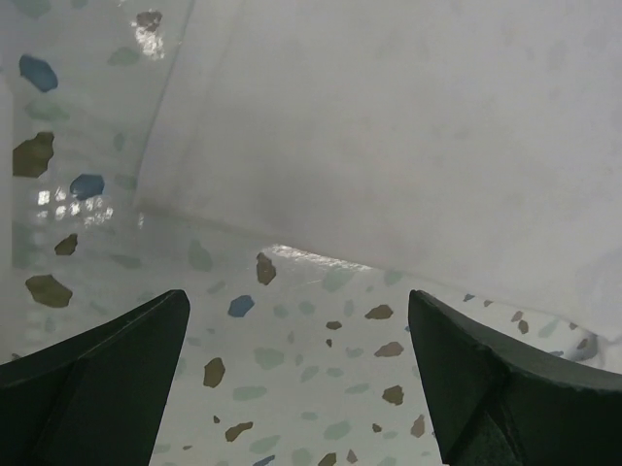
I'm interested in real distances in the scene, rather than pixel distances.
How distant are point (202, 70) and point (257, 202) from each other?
70 mm

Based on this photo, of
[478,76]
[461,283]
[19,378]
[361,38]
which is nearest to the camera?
[19,378]

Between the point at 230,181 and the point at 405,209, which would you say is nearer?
the point at 230,181

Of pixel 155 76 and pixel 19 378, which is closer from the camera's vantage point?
pixel 19 378

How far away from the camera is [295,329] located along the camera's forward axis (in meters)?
0.23

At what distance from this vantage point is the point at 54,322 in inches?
7.60

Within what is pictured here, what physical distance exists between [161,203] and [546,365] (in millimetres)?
176

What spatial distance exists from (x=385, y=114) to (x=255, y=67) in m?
0.07

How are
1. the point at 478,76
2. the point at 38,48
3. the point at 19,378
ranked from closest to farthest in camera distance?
the point at 19,378
the point at 38,48
the point at 478,76

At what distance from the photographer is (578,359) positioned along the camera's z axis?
12.34 inches

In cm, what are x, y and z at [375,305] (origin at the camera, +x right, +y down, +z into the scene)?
(3.7, 4.4, 24.3)

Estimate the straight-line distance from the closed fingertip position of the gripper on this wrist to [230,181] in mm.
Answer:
81

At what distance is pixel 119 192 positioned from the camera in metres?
0.18

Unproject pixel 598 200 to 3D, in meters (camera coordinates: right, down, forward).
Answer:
(0.202, -0.026, 0.270)

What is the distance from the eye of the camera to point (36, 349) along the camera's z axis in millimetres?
194

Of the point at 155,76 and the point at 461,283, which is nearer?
the point at 155,76

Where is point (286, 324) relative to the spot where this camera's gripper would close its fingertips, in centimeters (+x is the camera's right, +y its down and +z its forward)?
(-1.1, 2.9, 8.1)

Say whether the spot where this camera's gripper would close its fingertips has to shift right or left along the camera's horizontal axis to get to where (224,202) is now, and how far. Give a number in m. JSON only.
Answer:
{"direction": "left", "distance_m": 0.041}

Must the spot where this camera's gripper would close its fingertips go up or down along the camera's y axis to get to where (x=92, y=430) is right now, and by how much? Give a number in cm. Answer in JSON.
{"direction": "down", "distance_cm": 1.9}

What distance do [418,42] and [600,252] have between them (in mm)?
215

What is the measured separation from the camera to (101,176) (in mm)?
181

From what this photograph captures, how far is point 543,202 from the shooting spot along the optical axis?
0.842ft

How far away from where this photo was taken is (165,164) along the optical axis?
0.19m

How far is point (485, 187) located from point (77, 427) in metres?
0.24

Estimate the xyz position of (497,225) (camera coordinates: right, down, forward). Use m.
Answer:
(0.120, -0.007, 0.251)

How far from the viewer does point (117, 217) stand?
0.19m

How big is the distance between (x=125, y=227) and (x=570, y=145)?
0.909 feet
